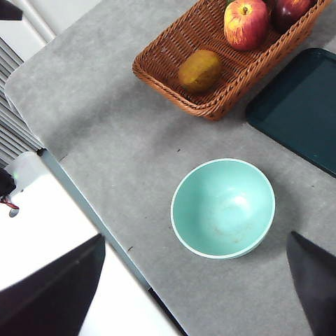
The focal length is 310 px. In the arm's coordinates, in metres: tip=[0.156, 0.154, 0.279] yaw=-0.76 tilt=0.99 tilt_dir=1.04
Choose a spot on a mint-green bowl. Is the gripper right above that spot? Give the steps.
Mint-green bowl: pixel (223, 208)
Where the gripper would land: (275, 327)
Offset right in the picture ≈ -0.048 m
Offset up in the picture ≈ 0.138 m
Picture right, in the arm's axes = (cos(yaw), sin(yaw)) = (cos(-0.76), sin(-0.76)) = (0.725, -0.689)
Picture up, in the arm's axes = (-sin(yaw), cos(yaw)) = (0.689, 0.725)
Move = offset right * picture right + offset up * picture up = -0.048 * (0.725, -0.689) + 0.138 * (0.689, 0.725) = (0.060, 0.133) m
Goal = tip + move = (0.156, 0.154) + (0.060, 0.133) = (0.216, 0.287) m
Length of the move = sqrt(0.060^2 + 0.133^2) = 0.146 m
Lined up (within 0.02 m)? 0.146 >= 0.02, so no
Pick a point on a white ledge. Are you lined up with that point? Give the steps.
White ledge: pixel (43, 231)
Where the gripper would land: (275, 327)
Offset right in the picture ≈ -0.324 m
Offset up in the picture ≈ 0.136 m
Picture right, in the arm's axes = (cos(yaw), sin(yaw)) = (cos(-0.76), sin(-0.76)) = (0.725, -0.689)
Picture up, in the arm's axes = (-sin(yaw), cos(yaw)) = (0.689, 0.725)
Move = offset right * picture right + offset up * picture up = -0.324 * (0.725, -0.689) + 0.136 * (0.689, 0.725) = (-0.141, 0.322) m
Goal = tip + move = (0.156, 0.154) + (-0.141, 0.322) = (0.015, 0.476) m
Length of the move = sqrt((-0.141)^2 + 0.322^2) = 0.352 m
Lined up (within 0.02 m)? 0.352 >= 0.02, so no
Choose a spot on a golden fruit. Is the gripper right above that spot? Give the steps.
Golden fruit: pixel (200, 69)
Where the gripper would land: (275, 327)
Offset right in the picture ≈ -0.059 m
Offset up in the picture ≈ 0.336 m
Picture right, in the arm's axes = (cos(yaw), sin(yaw)) = (cos(-0.76), sin(-0.76)) = (0.725, -0.689)
Picture up, in the arm's axes = (-sin(yaw), cos(yaw)) = (0.689, 0.725)
Move = offset right * picture right + offset up * picture up = -0.059 * (0.725, -0.689) + 0.336 * (0.689, 0.725) = (0.189, 0.284) m
Goal = tip + move = (0.156, 0.154) + (0.189, 0.284) = (0.345, 0.438) m
Length of the move = sqrt(0.189^2 + 0.284^2) = 0.341 m
Lined up (within 0.02 m)? 0.341 >= 0.02, so no
